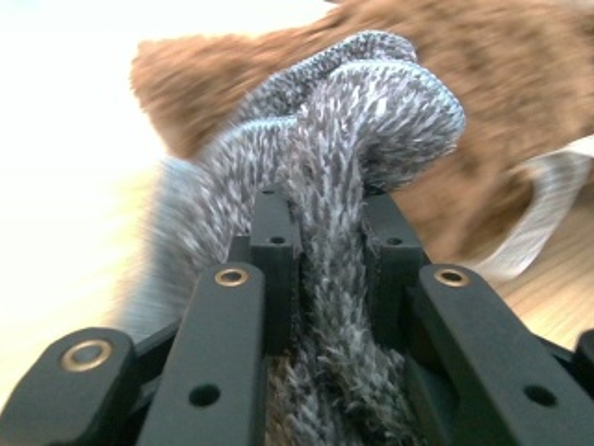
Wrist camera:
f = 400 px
> So how far away from us is the surface at 511,420 in this picture in millimetres? Leave out the unit.
47
> Does the grey knitted garment at pixel 346,119 fall at a range of less than 79 mm from the camera?
No.
> Estimate how far the grey knitted garment at pixel 346,119 lies from the surface at 314,290 in the physical scene. I need it in millimetres. Leave out the unit.
42
> Can you tell how far the surface at 145,177 is from the camera in millimetres? Leave out the unit.
243
> checking depth order, the surface at 494,411 or the surface at 314,290 nearer the camera?
surface at 494,411
> How much greater is the camera distance to the surface at 138,114 than to the surface at 232,179 in millimetres? Leave out the unit.
160
> Tell me if the surface at 82,140 is nearer to the camera than 570 mm.
Yes.
